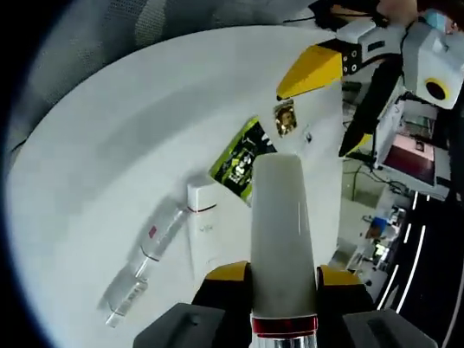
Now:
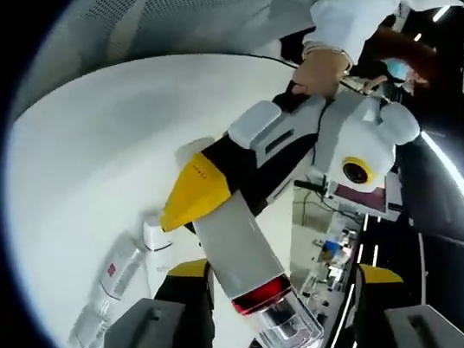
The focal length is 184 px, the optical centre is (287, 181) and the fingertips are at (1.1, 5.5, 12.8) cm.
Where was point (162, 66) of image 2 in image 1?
[196, 42]
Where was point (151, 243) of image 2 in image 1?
[195, 204]
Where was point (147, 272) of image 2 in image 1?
[189, 232]
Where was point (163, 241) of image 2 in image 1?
[208, 201]
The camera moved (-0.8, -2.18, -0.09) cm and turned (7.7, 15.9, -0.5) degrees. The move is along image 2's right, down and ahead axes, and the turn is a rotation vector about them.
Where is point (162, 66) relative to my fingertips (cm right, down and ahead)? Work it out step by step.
In image 1: (196, 42)
Lens distortion: too large to triangulate
Depth ~ 14.9 cm
Right of the camera ~ -15.1 cm
Down from the camera ~ -14.0 cm
From the fingertips = (right, down, depth) - fingertips = (-15.1, -14.0, 14.9) - (1.1, 5.5, 12.8) = (-16.2, -19.5, 2.1) cm
Between the fingers? no
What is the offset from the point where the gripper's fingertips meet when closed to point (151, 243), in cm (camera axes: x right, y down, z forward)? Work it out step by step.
In image 1: (195, 204)
Lens distortion: too large to triangulate
Depth ~ 17.1 cm
Right of the camera ~ -16.9 cm
Down from the camera ~ 7.6 cm
From the fingertips = (right, down, depth) - fingertips = (-16.9, 7.6, 17.1) - (1.1, 5.5, 12.8) = (-18.0, 2.1, 4.3) cm
Between the fingers? no
